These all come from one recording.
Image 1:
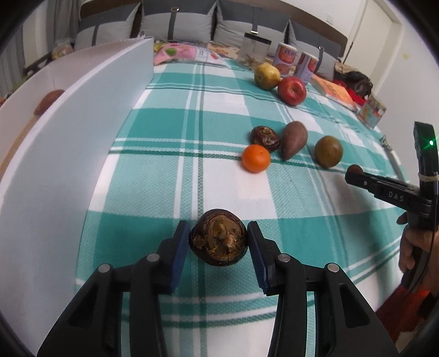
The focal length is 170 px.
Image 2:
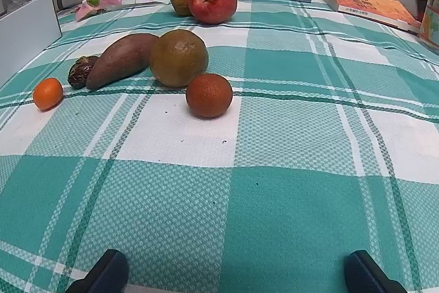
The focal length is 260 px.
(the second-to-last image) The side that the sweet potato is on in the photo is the right.
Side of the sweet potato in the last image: left.
